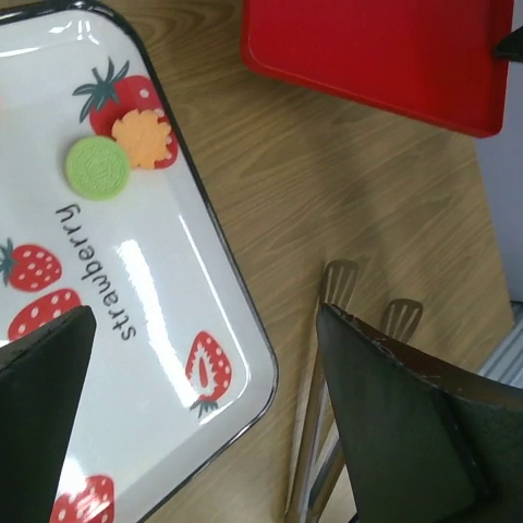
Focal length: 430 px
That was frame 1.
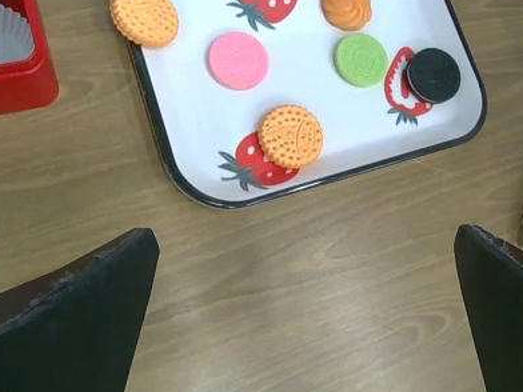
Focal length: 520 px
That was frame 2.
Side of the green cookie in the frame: right.
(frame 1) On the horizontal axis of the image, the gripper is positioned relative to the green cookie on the right.
